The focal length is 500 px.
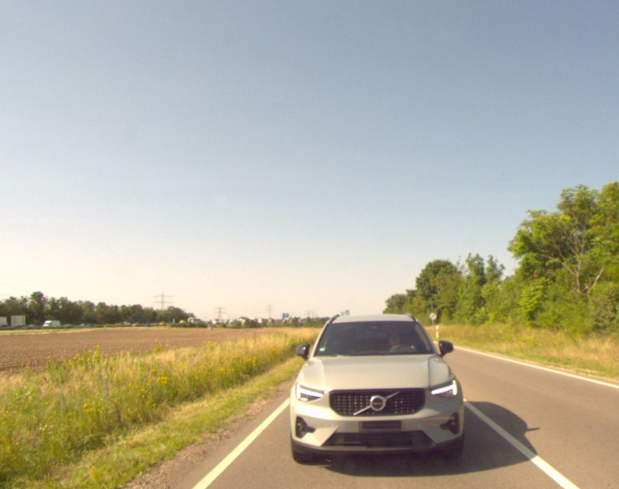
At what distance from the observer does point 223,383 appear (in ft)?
44.2

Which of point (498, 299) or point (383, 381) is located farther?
point (498, 299)

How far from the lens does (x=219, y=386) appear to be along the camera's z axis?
43.8ft

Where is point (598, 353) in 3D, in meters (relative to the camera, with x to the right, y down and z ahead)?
(10.34, 3.79, 16.41)

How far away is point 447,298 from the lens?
52.8 meters

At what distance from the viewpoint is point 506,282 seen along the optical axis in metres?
34.0

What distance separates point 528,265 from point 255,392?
2059 centimetres

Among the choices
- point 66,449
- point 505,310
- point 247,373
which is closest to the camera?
point 66,449

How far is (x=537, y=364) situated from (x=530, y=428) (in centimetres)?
1090

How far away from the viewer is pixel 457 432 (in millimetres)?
4685

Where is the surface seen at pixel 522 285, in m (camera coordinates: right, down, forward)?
(13.34, 2.51, 29.90)

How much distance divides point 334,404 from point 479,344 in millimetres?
26004

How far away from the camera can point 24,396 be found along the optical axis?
9.00m

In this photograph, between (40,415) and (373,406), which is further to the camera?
(40,415)

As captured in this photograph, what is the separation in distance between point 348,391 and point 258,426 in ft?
12.3

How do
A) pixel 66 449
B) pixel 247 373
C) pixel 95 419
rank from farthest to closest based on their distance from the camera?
pixel 247 373, pixel 95 419, pixel 66 449

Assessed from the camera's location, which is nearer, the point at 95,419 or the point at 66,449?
the point at 66,449

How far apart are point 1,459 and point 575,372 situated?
46.1ft

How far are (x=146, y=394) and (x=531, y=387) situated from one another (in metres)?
8.38

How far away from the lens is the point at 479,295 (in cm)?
3921

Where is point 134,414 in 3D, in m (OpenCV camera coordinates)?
(-2.82, 2.82, 8.41)

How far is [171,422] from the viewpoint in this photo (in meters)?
8.90

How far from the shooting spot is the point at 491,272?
39480 mm
